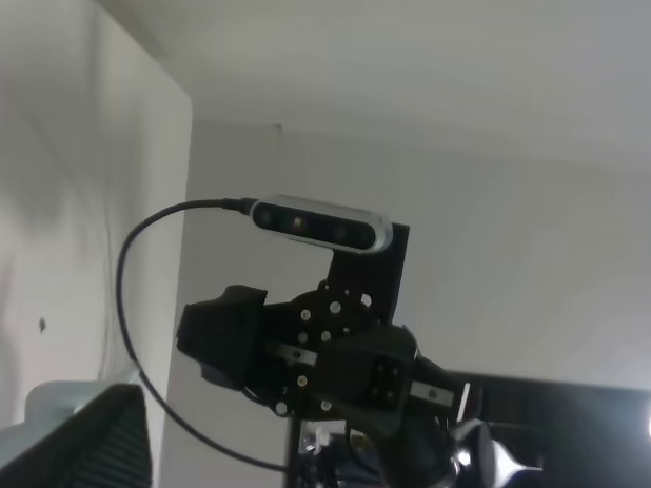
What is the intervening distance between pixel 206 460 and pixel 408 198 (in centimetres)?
47.9

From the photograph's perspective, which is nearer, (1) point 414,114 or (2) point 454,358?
(1) point 414,114

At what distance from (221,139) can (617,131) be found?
52.5 cm

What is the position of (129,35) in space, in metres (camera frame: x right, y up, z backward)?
(-0.161, 0.171, -0.532)

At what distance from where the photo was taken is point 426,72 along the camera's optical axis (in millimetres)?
625

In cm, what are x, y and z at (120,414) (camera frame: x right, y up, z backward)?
(-3.5, -2.9, -10.9)

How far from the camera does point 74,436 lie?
0.101 m

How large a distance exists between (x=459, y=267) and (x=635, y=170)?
1.007 ft

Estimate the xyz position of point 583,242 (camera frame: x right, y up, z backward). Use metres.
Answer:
(0.398, 0.002, -0.987)

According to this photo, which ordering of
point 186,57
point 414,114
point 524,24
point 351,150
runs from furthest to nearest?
point 351,150
point 414,114
point 186,57
point 524,24

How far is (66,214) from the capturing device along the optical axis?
0.421 metres

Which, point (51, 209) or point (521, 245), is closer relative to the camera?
point (51, 209)

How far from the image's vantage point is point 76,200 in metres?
0.437

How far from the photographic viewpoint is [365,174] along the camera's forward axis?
0.950 metres

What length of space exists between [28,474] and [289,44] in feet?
1.768

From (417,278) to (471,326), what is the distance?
11.4cm

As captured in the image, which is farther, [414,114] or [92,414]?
[414,114]

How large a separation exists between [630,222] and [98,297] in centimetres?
81.5

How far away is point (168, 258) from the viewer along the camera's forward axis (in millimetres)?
736

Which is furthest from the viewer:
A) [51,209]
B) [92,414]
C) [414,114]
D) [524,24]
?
[414,114]

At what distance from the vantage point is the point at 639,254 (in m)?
0.997

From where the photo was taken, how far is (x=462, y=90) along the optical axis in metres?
0.670

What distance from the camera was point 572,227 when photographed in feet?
3.225
